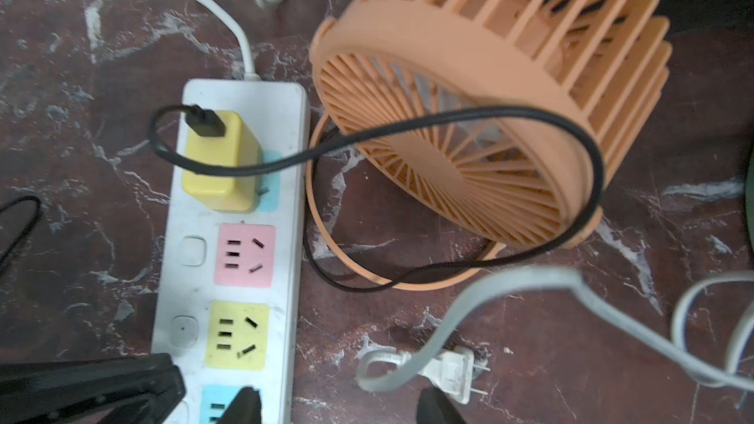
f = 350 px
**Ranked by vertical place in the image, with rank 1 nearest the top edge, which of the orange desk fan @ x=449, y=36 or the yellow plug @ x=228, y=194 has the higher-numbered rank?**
The yellow plug

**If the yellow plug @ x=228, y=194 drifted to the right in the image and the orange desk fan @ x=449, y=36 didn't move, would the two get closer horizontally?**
Yes

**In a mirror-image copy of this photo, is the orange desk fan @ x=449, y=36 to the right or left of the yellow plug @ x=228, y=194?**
Left

